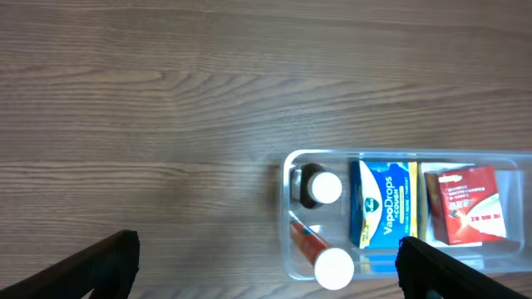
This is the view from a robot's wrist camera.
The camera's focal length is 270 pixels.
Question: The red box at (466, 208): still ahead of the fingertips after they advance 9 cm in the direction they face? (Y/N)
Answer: Y

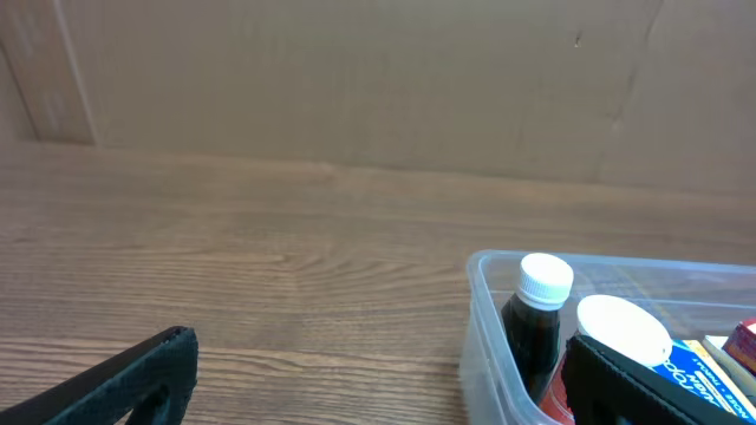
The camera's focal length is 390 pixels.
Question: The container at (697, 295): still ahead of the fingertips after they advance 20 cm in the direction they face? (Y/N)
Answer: N

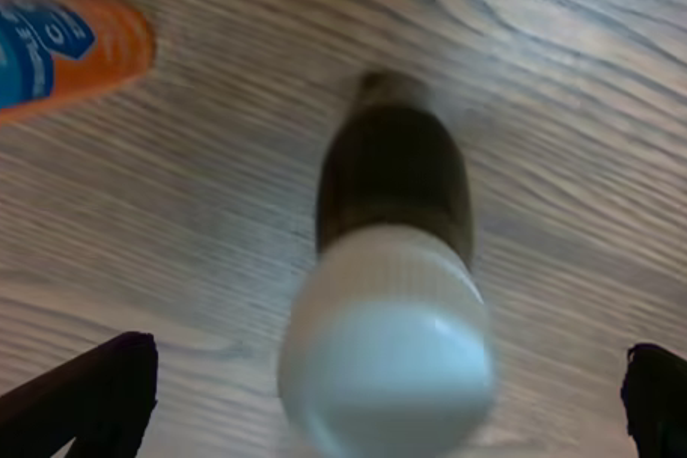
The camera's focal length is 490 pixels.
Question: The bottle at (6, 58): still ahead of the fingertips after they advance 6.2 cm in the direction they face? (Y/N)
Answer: N

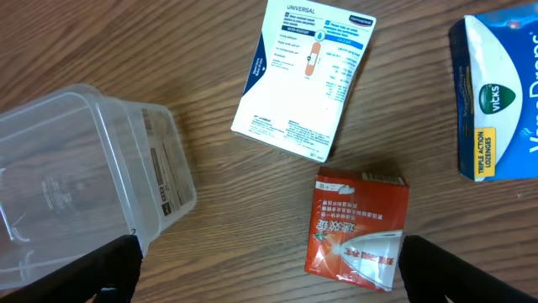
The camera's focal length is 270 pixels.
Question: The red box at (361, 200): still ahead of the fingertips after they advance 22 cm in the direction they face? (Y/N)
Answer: N

